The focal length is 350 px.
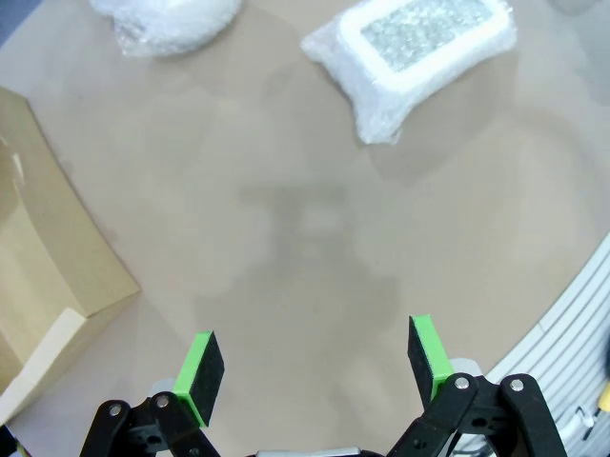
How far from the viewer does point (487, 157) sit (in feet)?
0.86

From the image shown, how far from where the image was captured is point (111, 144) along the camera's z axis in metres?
0.25

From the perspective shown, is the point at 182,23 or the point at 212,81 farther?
the point at 212,81

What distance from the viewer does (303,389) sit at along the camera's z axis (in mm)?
264

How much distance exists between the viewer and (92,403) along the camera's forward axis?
0.26 metres

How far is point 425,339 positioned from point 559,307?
44.3 cm

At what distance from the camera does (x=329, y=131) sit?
0.26 m

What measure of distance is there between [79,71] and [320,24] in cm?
22.4

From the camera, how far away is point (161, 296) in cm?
25.7

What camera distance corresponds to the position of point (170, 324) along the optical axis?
10.17 inches

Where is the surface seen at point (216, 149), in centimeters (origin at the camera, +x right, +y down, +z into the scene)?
(-7.0, -6.6, 25.5)

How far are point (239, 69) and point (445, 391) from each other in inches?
10.26

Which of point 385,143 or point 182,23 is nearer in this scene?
point 182,23

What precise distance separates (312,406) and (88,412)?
0.723 feet

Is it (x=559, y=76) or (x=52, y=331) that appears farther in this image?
(x=559, y=76)

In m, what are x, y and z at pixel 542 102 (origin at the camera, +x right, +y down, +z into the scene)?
(0.226, -0.127, 0.263)

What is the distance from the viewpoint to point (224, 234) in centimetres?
25.8

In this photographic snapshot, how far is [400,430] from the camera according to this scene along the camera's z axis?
0.27m

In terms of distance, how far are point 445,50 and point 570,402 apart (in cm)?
58.6

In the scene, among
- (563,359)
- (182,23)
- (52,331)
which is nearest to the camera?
(52,331)

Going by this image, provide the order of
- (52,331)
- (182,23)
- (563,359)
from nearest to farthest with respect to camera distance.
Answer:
(52,331), (182,23), (563,359)

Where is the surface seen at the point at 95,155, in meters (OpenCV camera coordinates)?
(-0.180, -0.067, 0.251)

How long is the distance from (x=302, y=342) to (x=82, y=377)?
0.21m
